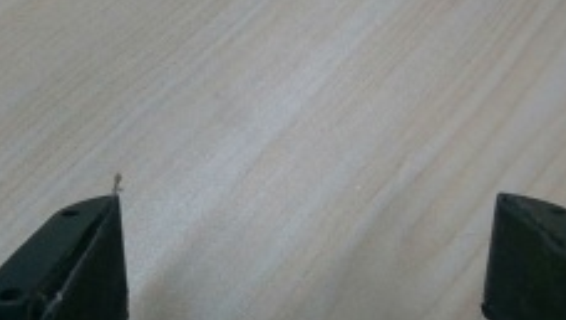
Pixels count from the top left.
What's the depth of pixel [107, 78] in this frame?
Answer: Pixel [107, 78] lies at roughly 140 millimeters from the camera.
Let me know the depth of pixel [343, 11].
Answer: Pixel [343, 11] has a depth from the camera of 155 millimeters.
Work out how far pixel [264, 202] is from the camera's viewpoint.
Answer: The depth of pixel [264, 202] is 128 millimeters.
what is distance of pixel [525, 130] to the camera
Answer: In camera coordinates, pixel [525, 130] has a depth of 142 millimeters.
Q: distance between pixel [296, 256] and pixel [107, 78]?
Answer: Pixel [107, 78] lies at a distance from pixel [296, 256] of about 67 millimeters.
